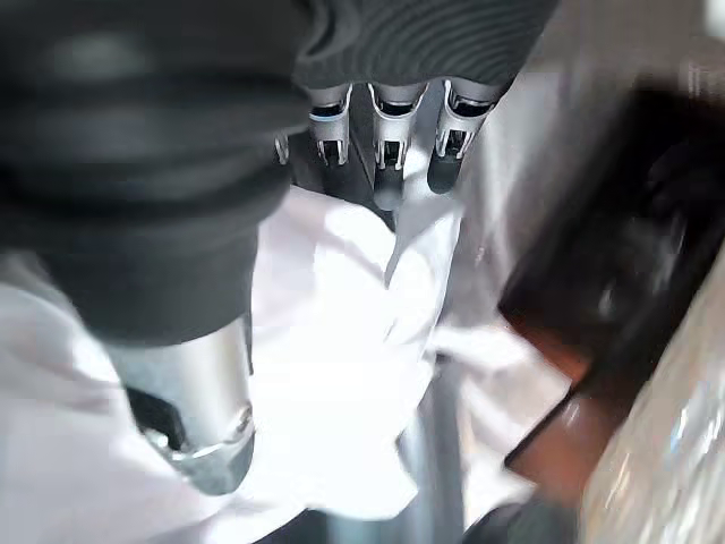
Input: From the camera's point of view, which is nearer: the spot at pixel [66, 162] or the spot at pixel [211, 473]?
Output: spot at pixel [66, 162]
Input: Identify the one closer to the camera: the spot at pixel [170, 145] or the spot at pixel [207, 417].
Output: spot at pixel [170, 145]
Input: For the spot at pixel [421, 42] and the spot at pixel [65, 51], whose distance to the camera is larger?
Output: spot at pixel [421, 42]
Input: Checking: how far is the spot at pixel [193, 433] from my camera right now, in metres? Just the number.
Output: 0.080
